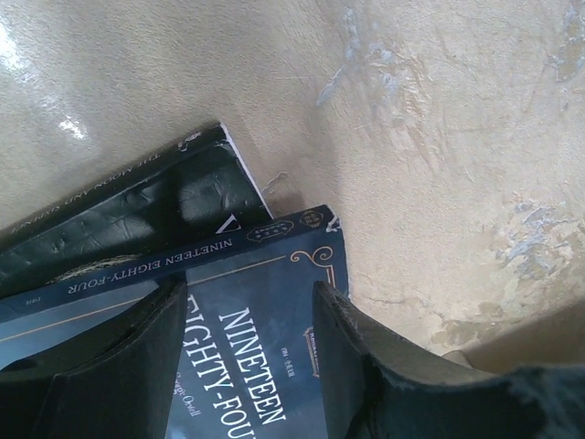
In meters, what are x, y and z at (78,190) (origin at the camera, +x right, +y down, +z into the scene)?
(-0.085, -0.011, 0.150)

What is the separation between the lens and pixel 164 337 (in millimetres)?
111

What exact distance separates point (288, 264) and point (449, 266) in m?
0.12

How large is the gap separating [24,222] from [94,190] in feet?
0.12

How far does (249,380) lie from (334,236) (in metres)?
0.09

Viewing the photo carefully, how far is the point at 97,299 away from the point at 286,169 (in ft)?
0.30

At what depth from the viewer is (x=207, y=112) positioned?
0.15 metres

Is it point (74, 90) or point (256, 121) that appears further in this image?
point (256, 121)

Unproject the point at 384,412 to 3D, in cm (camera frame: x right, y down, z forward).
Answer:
(1.4, 3.0, 6.1)

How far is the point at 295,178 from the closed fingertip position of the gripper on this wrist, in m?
0.06

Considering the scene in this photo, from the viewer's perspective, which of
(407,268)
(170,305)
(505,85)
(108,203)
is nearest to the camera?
(170,305)

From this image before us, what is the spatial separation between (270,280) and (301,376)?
0.07 metres

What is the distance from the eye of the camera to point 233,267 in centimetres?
15.1

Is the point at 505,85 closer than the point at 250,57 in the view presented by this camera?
No

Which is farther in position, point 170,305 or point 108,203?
point 108,203

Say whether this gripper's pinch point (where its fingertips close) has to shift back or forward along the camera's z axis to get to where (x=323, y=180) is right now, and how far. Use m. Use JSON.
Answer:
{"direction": "forward", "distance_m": 0.032}

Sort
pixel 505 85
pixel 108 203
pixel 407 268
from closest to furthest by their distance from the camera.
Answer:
pixel 108 203 < pixel 505 85 < pixel 407 268

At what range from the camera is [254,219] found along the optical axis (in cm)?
15.9

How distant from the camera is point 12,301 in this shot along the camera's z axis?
5.72 inches

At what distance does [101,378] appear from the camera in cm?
7.0

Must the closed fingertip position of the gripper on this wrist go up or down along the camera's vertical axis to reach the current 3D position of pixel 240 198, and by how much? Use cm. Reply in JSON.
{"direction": "up", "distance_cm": 3.5}

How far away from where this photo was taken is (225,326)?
0.547 ft

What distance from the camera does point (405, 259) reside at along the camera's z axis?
22.4cm

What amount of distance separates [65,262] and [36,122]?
0.05 meters

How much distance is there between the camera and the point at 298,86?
0.499 ft

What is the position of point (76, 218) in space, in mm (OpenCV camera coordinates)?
(-80, 0, 140)

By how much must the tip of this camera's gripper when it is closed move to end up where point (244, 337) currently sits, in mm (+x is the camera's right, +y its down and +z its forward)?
(-5, 26, 26)
